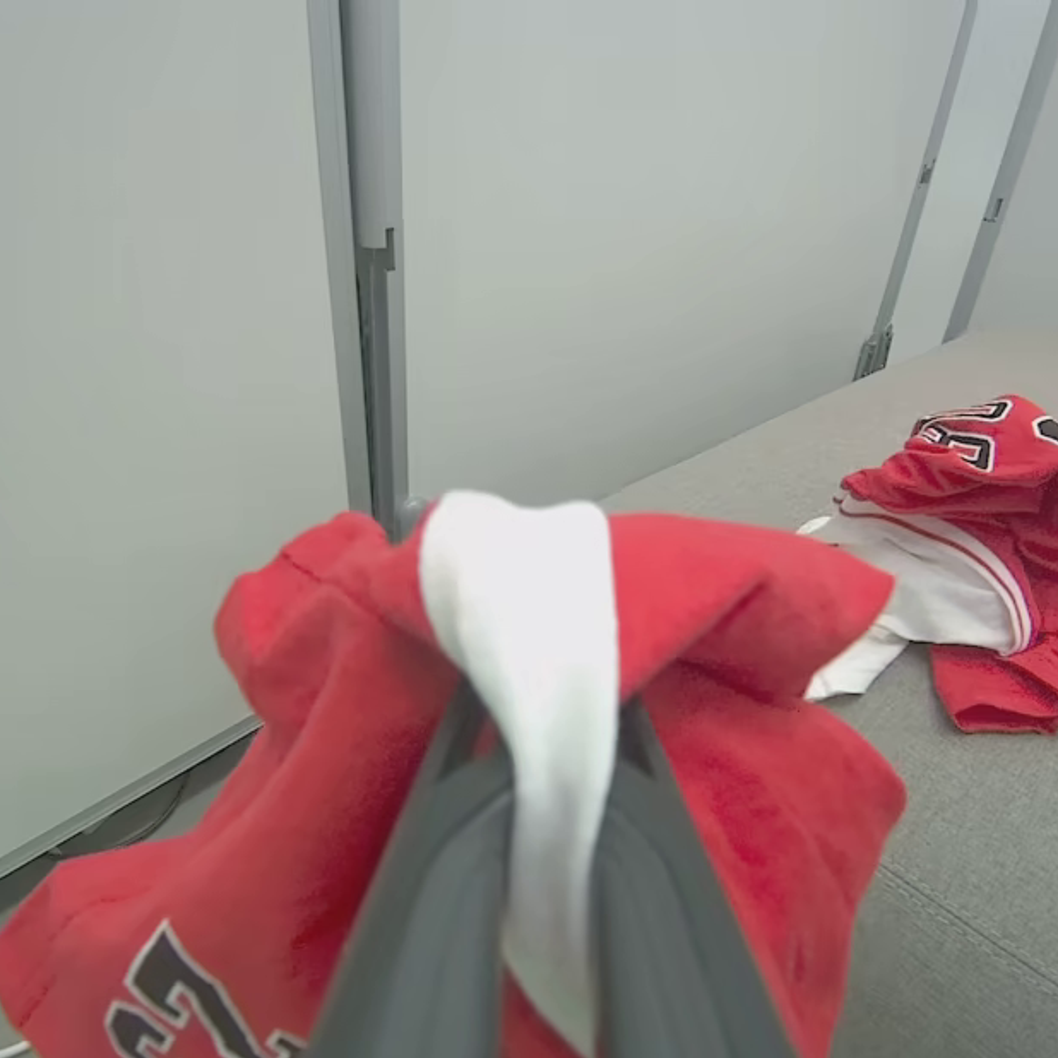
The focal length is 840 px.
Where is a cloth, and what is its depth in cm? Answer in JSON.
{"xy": [997, 516], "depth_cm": 46.6}
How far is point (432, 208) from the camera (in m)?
0.71
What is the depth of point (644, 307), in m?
0.98
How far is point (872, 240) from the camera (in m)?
1.32
